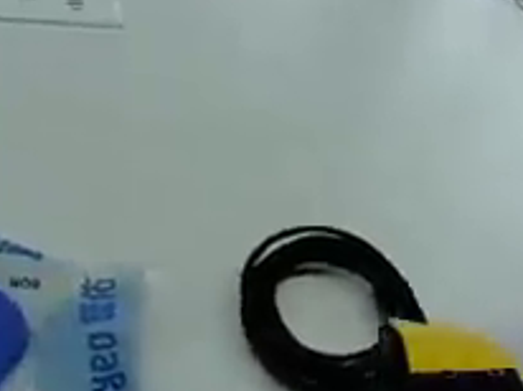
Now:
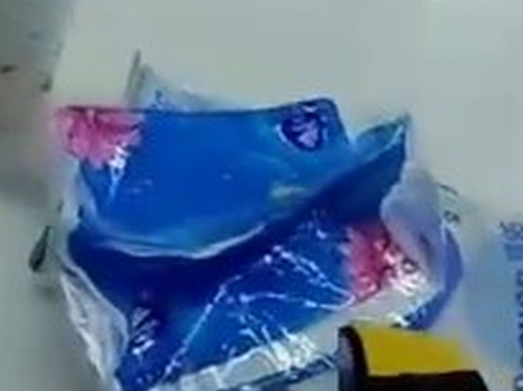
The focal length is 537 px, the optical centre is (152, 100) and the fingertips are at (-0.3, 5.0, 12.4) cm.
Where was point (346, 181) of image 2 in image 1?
out of view
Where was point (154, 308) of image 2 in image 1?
out of view
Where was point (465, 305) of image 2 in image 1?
[34, 375]
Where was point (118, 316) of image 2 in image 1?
out of view
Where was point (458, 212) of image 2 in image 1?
[38, 276]
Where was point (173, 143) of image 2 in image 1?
out of view
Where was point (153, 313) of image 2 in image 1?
out of view
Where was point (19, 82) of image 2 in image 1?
out of view
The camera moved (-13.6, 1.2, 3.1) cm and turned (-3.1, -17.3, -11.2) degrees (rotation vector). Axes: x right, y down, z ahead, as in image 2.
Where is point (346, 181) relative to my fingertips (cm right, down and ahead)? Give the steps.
Match in image 1: out of view, so can't triangulate
Estimated depth ≈ 17.4 cm
Right of the camera ≈ 6.7 cm
Down from the camera ≈ 2.8 cm
From the fingertips = (right, down, depth) - fingertips = (6.7, 2.8, 17.4) - (-0.3, 5.0, 12.4) = (7.0, -2.2, 5.0) cm
Between the fingers? no
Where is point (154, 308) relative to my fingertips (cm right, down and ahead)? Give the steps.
Match in image 1: out of view, so can't triangulate
Estimated depth ≈ 15.0 cm
Right of the camera ≈ 0.1 cm
Down from the camera ≈ 6.2 cm
From the fingertips = (right, down, depth) - fingertips = (0.1, 6.2, 15.0) - (-0.3, 5.0, 12.4) = (0.4, 1.2, 2.6) cm
Between the fingers? no
